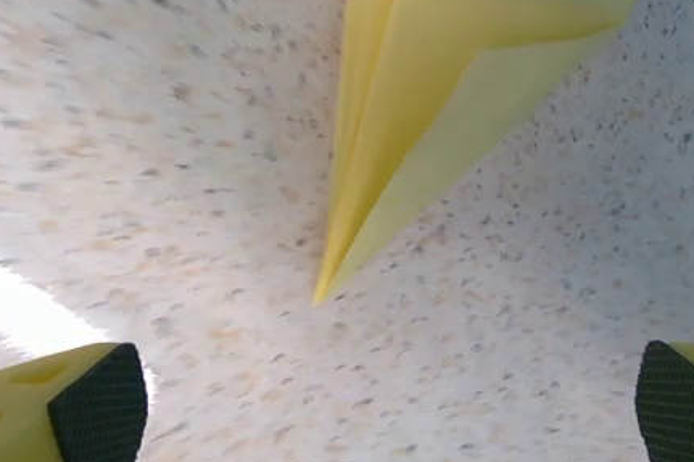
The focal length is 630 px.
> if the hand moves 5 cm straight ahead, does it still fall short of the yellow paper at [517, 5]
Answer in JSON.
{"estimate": true}
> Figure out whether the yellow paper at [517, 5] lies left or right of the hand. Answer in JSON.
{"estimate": "right"}
